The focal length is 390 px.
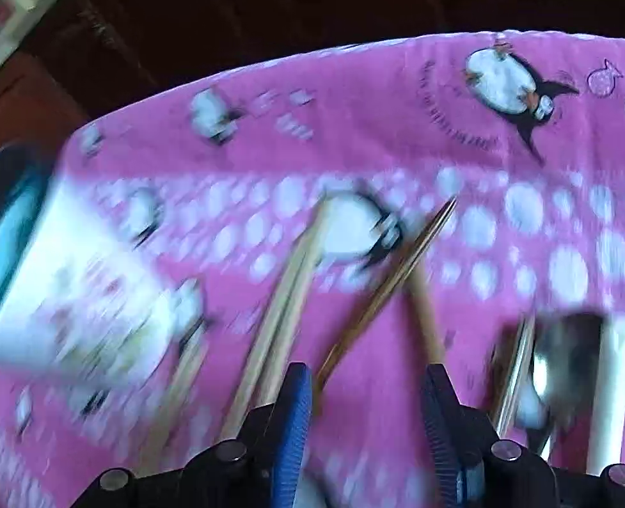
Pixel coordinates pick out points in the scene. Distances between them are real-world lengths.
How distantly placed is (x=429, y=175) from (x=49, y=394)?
0.33 meters

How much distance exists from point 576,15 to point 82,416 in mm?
807

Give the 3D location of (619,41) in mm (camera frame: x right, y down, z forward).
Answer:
(149, -111, 131)

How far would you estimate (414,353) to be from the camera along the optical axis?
160 millimetres

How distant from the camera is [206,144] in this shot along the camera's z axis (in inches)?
10.62

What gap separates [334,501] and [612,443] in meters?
0.11

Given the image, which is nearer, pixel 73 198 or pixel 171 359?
pixel 73 198

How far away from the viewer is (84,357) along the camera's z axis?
0.595 ft

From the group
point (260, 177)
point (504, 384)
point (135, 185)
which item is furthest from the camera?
point (135, 185)

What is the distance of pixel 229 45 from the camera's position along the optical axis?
75.4 cm

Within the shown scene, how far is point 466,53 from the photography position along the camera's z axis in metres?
0.17

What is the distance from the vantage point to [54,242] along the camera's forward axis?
0.16 metres

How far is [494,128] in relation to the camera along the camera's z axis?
0.17 meters

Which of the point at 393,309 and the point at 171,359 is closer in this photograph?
the point at 393,309

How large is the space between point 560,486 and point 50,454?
1.081ft

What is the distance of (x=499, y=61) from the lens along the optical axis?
0.16 metres

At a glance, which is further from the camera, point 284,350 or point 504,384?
point 284,350

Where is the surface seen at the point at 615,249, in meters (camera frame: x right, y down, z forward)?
(0.130, -0.004, 0.135)

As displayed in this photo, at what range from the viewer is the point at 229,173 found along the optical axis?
26.3 centimetres

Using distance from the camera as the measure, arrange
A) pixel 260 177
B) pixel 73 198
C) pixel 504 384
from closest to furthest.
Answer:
pixel 504 384 → pixel 73 198 → pixel 260 177

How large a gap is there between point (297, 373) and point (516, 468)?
0.07m

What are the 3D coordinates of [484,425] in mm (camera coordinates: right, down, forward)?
(40, 40, 80)

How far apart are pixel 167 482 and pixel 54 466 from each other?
25.4 cm
